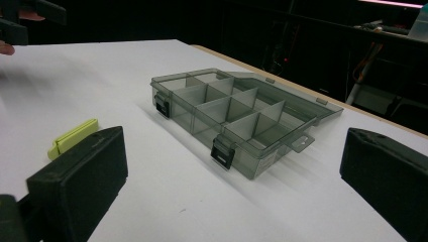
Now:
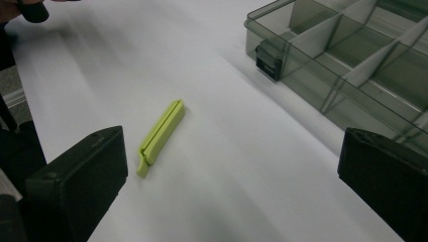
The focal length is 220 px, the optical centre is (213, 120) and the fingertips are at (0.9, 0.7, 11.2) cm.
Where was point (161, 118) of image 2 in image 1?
[77, 125]
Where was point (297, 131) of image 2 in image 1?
[173, 143]
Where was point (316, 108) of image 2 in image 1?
[188, 132]
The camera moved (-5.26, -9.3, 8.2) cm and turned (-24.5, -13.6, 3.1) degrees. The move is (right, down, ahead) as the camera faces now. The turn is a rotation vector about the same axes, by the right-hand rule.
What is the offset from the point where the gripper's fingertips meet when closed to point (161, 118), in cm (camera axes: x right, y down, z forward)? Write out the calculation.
Match in image 1: (77, 125)
Lens distortion: small
With the camera's turn undone = (77, 125) rotated by (24.5, 13.6, -3.1) degrees = (132, 36)
Disparity in y = 36 - 118 = -82 px
Pixels from centre = 36 - 120 = -84 px
Depth = (focal length * move down - pixels from centre * move ahead) / disparity = (220 * (-9.3) - (-84) * 8.2) / (-82) = (-2046 - (-688.8)) / (-82) = -1357.2 / (-82) = 16.6 cm
Right of the camera = (x - centre x) * depth / focal length = (161 - 213) * 16.6 / 220 = -3.9 cm
Down from the camera = (y - centre y) * depth / focal length = (118 - 120) * 16.6 / 220 = -0.2 cm
From the fingertips = (right, down, depth) - fingertips = (-3.9, -0.2, 16.6) - (0.9, 0.7, 11.2) = (-4.8, -0.9, 5.4) cm
Would the fingertips close on that exact spot? no
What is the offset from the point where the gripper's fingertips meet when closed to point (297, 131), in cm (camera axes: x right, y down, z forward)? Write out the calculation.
Match in image 1: (173, 143)
Lens distortion: small
With the camera's turn undone = (173, 143) rotated by (24.5, 13.6, -3.1) degrees = (225, 47)
Disparity in y = 47 - 131 = -84 px
Pixels from centre = 47 - 120 = -73 px
Depth = (focal length * move down - pixels from centre * move ahead) / disparity = (220 * (-9.3) - (-73) * 8.2) / (-84) = (-2046 - (-598.6)) / (-84) = -1447.4 / (-84) = 17.2 cm
Right of the camera = (x - centre x) * depth / focal length = (297 - 213) * 17.2 / 220 = 6.6 cm
Down from the camera = (y - centre y) * depth / focal length = (131 - 120) * 17.2 / 220 = 0.9 cm
From the fingertips = (right, down, depth) - fingertips = (6.6, 0.9, 17.2) - (0.9, 0.7, 11.2) = (5.7, 0.2, 6.0) cm
Would the fingertips close on that exact spot? no
